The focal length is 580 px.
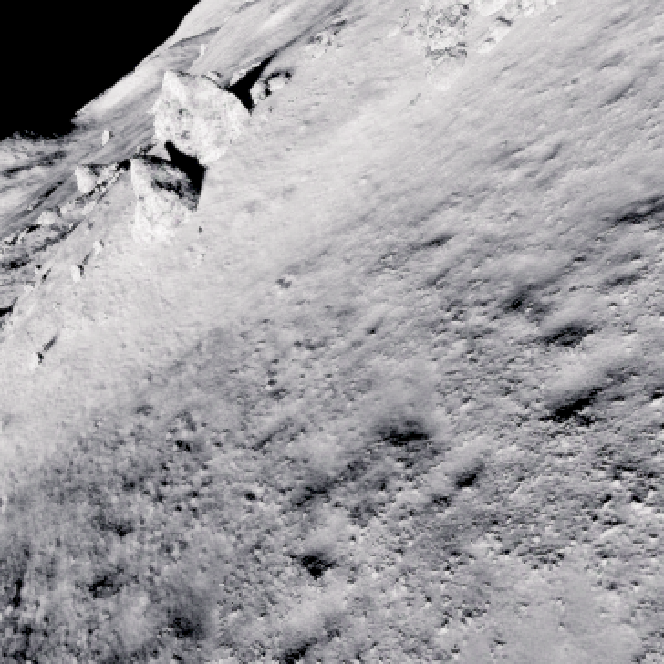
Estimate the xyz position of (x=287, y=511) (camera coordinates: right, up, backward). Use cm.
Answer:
(-66, -260, -878)

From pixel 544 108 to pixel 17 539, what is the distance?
606 inches

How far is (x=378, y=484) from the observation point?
771cm

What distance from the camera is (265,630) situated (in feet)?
24.8

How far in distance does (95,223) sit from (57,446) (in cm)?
1212

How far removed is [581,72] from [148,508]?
38.2ft

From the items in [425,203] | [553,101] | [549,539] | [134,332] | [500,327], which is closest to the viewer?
[549,539]

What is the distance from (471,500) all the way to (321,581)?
7.29ft

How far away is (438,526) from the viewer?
21.5 feet

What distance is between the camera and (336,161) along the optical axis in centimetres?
1629

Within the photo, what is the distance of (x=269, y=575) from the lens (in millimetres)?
8174

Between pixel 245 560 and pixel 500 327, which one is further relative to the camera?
pixel 245 560

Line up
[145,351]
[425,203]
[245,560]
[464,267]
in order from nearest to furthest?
[245,560] → [464,267] → [425,203] → [145,351]

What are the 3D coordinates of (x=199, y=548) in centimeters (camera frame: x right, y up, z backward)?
(-215, -346, -977)

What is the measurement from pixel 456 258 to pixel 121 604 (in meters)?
8.14

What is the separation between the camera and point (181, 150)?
21.5 meters

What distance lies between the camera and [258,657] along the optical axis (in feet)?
24.0

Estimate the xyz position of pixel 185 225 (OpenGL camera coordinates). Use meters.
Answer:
(-5.19, 3.82, -20.37)

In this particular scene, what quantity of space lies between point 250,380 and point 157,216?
10.2 meters

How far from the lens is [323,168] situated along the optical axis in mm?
16569

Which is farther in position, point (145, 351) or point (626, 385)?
point (145, 351)

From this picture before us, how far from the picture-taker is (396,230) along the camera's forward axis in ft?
39.3

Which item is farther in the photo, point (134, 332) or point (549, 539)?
point (134, 332)
